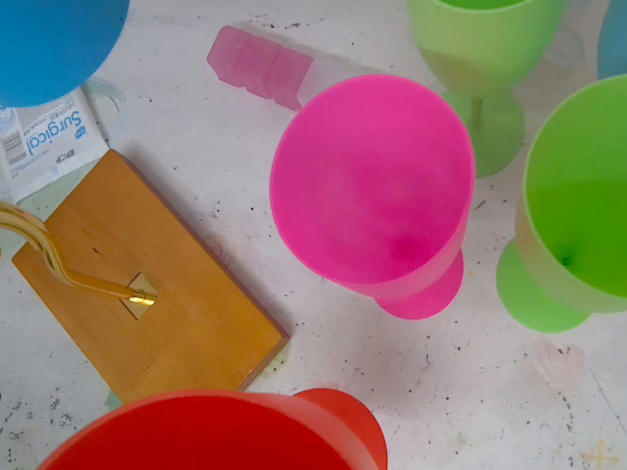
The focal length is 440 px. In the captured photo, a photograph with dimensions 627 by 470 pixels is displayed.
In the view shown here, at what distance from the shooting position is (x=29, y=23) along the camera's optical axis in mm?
193

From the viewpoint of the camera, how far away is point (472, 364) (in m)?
0.299

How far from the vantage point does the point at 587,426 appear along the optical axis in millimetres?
264

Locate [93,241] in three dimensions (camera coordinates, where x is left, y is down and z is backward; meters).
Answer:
(0.170, 0.009, -0.397)

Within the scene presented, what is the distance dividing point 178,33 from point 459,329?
346mm

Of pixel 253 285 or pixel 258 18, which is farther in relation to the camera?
pixel 258 18

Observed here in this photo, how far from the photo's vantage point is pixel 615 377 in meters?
0.266

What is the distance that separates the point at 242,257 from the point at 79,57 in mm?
191

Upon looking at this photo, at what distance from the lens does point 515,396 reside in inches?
11.18

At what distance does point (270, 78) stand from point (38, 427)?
326 millimetres

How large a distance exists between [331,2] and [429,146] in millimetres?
248

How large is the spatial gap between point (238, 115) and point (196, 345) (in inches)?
7.23

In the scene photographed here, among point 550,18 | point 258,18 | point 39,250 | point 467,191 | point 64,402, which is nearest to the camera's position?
point 467,191

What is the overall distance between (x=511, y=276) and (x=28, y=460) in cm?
41.1

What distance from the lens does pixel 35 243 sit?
28.1 centimetres

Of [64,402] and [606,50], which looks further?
[64,402]

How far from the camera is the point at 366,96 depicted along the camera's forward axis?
197mm

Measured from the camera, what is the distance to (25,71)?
0.205m

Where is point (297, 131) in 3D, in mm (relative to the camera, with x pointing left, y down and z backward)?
(5, -39, -198)

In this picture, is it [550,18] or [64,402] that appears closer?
[550,18]

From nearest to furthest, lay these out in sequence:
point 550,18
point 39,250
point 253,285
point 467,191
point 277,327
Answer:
point 467,191 → point 550,18 → point 39,250 → point 277,327 → point 253,285

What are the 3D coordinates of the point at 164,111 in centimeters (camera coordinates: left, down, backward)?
(12.3, -9.6, -43.3)

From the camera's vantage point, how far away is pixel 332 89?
0.634 feet
